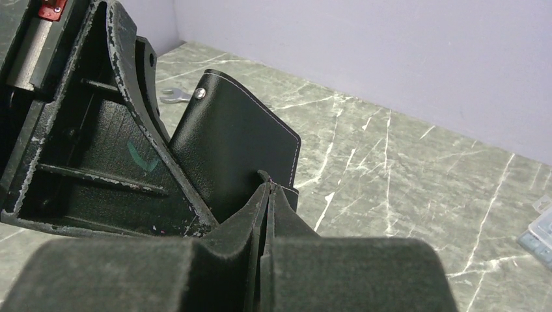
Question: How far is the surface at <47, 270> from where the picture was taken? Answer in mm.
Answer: 31

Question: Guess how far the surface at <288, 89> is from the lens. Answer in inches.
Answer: 24.5

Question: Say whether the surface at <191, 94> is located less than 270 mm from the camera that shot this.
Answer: no

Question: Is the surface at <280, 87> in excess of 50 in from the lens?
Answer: no

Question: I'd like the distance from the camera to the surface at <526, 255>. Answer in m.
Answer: 0.389

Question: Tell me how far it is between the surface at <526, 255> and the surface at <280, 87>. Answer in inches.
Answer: 20.0

